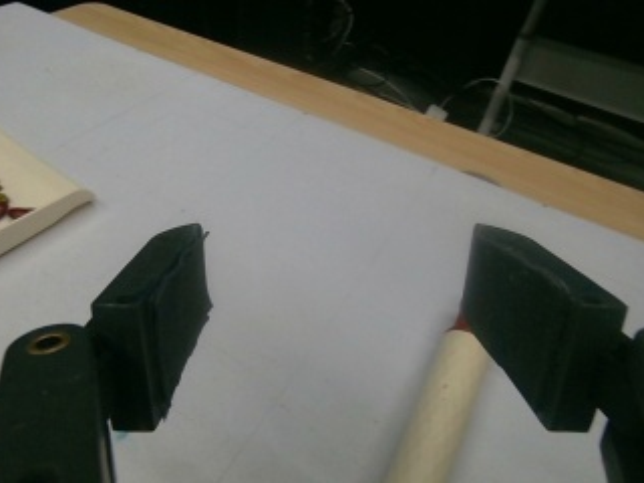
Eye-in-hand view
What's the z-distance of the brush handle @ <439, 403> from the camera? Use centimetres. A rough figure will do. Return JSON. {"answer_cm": 19}
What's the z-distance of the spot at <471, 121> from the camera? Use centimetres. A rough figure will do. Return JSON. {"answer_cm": 157}
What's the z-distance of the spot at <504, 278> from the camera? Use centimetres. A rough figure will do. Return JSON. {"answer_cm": 9}
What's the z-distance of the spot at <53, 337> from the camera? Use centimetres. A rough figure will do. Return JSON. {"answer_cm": 7}
